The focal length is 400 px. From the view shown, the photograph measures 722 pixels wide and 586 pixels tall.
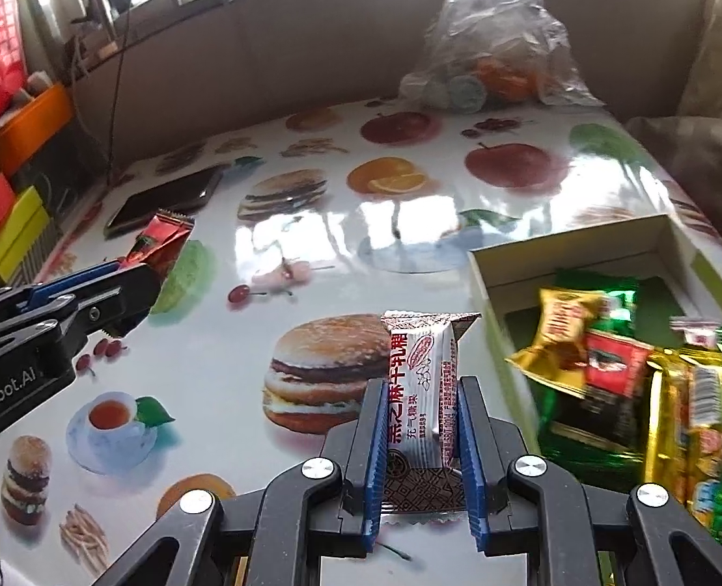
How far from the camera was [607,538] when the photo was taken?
57 mm

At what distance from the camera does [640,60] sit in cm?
43.6

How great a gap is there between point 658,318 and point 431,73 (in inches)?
14.78

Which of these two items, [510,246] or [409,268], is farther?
[409,268]

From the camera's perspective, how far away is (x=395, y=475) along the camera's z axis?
103 mm

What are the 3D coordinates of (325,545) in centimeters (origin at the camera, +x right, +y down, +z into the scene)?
(-0.9, 4.9, 6.6)

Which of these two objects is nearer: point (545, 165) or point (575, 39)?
point (545, 165)

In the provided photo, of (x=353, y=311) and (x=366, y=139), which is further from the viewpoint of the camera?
(x=366, y=139)

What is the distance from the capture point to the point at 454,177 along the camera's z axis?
0.343m

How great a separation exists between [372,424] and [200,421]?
0.181m

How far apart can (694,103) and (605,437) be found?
1.999ft

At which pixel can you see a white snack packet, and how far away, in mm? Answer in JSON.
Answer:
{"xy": [426, 385], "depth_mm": 112}

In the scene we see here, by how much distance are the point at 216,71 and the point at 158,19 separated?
0.495 feet

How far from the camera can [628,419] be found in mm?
145

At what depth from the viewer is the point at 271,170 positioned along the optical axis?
17.00 inches

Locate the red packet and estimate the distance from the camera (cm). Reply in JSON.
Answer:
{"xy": [162, 239], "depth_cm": 16.4}

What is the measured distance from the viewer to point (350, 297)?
273 millimetres

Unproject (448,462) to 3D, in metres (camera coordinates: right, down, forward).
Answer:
(0.023, 0.046, 0.100)

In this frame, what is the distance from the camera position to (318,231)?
33.2 centimetres
